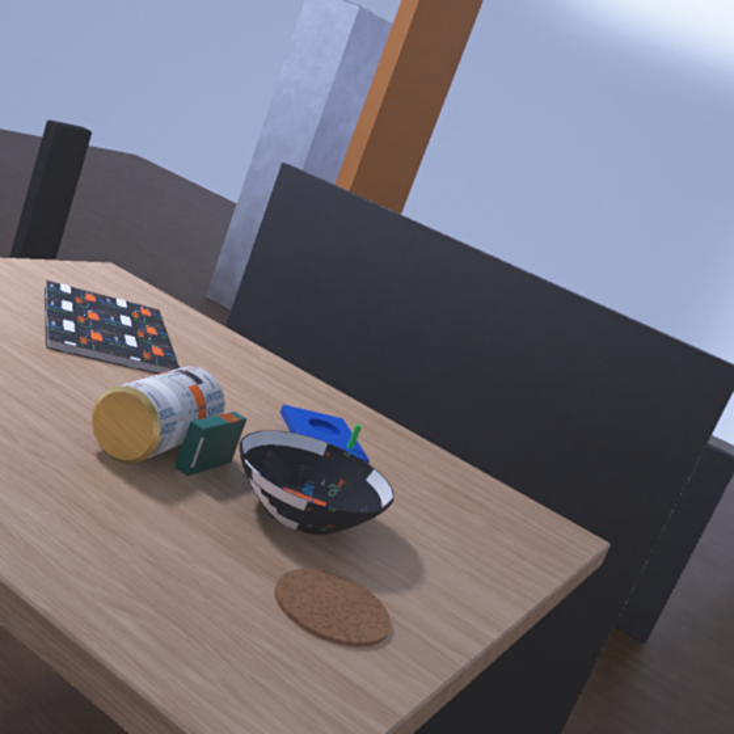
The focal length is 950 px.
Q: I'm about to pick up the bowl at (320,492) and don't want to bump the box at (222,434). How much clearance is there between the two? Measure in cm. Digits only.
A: 1.8
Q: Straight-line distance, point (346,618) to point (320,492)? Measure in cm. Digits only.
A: 19.6
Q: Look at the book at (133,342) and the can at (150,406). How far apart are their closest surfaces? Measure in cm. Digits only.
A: 12.0
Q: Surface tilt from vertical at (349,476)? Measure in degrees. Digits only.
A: 37
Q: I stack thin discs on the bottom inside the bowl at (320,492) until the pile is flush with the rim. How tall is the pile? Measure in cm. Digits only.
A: 3.8
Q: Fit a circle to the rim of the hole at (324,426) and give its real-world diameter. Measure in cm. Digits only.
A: 3.7
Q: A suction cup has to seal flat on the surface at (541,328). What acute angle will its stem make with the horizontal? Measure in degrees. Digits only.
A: 0
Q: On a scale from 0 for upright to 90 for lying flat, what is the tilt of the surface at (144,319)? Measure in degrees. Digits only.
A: 90
